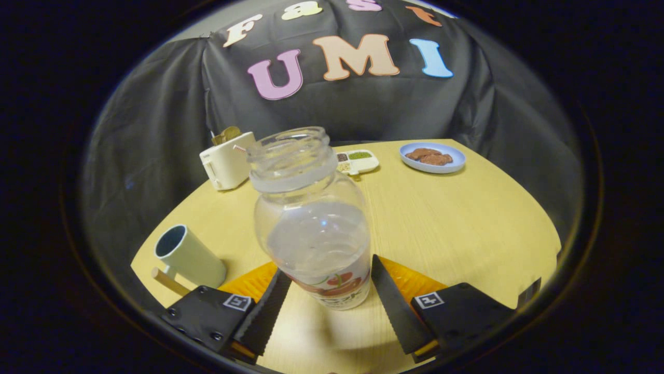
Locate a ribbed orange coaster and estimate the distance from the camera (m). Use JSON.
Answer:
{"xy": [410, 278], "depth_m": 0.099}

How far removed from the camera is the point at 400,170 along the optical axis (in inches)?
15.43

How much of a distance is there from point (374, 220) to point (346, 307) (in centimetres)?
15.8

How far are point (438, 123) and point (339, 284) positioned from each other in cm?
80.7

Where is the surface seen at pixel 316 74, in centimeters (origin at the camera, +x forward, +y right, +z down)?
(58.2, -9.2, -62.2)

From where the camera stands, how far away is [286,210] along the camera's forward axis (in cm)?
7.2

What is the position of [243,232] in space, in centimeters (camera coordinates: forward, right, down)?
(28.2, -17.8, 8.5)

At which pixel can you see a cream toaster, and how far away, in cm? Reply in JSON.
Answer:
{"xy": [224, 161], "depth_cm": 42.6}

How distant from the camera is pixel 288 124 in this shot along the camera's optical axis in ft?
2.514

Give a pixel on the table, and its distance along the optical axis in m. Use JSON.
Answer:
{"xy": [467, 218], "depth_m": 0.214}

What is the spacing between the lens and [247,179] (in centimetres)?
52.5

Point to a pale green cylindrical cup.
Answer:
[189, 255]

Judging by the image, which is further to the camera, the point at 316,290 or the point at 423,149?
the point at 423,149

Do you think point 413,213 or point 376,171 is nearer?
point 413,213

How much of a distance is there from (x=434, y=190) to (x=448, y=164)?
0.143 m

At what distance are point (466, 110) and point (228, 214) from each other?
40.05 inches

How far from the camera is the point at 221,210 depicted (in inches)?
14.53

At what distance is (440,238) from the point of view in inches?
7.81

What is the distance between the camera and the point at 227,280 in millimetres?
181

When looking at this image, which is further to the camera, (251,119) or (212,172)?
(251,119)

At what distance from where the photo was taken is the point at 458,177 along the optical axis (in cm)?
31.9
